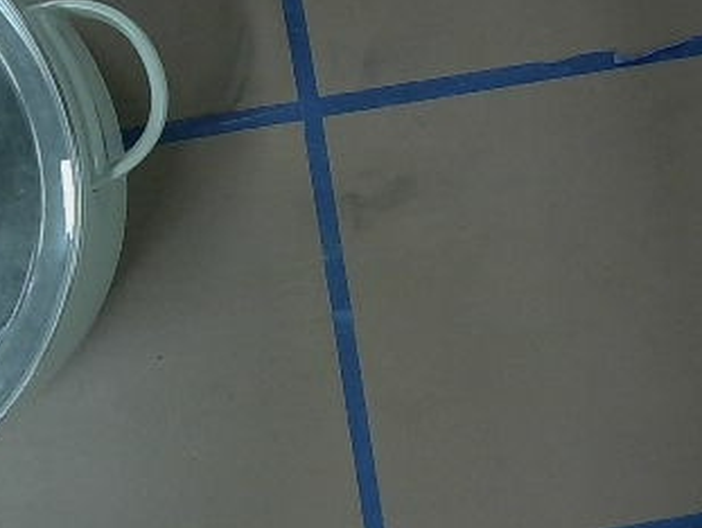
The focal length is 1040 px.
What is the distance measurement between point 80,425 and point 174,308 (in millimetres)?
74

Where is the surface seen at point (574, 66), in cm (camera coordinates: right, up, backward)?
(11.0, 9.7, -51.5)

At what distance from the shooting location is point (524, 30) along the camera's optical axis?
1.674ft

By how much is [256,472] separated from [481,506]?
0.114 m

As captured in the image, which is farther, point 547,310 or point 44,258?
point 547,310

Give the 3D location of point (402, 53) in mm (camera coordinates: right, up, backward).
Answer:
(26, 103, -506)

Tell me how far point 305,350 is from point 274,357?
1.6 cm

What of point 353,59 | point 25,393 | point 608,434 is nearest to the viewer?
point 25,393

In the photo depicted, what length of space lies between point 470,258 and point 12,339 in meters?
0.231

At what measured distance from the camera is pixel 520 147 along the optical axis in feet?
1.698

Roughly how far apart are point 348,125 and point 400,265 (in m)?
0.074

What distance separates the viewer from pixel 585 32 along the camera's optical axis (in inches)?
20.21

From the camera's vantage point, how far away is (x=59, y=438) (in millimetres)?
515

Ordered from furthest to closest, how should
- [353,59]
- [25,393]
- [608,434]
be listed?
[608,434]
[353,59]
[25,393]

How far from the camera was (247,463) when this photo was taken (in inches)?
20.69

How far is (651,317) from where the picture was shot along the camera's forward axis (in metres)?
0.535

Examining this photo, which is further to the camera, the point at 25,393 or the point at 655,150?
the point at 655,150

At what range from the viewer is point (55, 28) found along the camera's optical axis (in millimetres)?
382

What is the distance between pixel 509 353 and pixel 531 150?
10.2cm

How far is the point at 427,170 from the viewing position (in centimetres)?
51.5

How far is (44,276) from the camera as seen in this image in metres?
0.388

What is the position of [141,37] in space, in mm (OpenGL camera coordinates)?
(-79, 85, -383)
